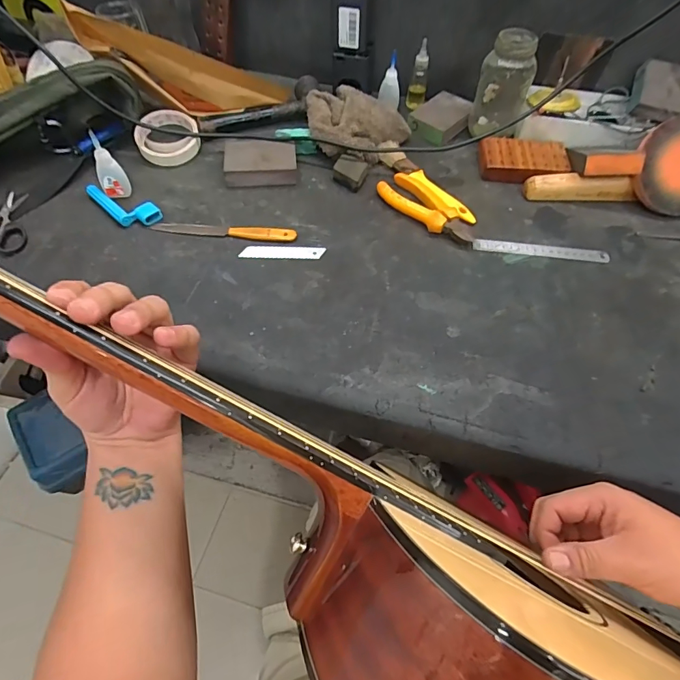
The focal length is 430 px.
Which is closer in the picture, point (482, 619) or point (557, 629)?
point (482, 619)

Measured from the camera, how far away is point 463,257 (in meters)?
0.53

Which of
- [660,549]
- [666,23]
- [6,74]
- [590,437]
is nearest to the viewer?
[660,549]

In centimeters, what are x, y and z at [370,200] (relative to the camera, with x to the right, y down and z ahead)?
(4.2, -19.3, 58.8)

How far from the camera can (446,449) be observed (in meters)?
0.43

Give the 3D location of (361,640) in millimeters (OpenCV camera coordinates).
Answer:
(11, 156, 222)

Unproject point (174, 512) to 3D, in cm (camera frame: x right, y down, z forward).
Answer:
(-13.1, 13.7, 33.9)

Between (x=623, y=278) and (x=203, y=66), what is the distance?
0.66 m

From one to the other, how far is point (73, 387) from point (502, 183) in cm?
58.2

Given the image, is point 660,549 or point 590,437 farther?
point 590,437

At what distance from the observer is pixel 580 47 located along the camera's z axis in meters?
0.61

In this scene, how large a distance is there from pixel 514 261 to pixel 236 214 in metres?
0.36

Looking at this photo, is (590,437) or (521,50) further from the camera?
(521,50)

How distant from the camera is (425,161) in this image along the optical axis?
0.64m

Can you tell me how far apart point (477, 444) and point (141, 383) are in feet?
1.00

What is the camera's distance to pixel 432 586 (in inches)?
8.13

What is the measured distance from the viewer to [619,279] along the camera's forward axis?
0.53 metres

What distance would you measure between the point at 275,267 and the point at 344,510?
322 mm

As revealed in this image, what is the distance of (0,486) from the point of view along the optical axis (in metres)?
1.09

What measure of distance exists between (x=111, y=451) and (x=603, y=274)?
567mm

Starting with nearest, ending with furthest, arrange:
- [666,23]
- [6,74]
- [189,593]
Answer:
1. [189,593]
2. [666,23]
3. [6,74]

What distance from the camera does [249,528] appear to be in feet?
3.56

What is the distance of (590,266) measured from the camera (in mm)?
530
